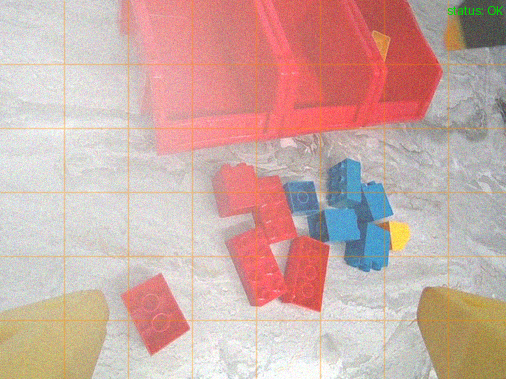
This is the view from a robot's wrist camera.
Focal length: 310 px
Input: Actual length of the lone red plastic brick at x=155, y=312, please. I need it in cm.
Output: My estimate is 4.7 cm.
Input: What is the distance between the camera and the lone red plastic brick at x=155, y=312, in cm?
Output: The depth is 22.7 cm.
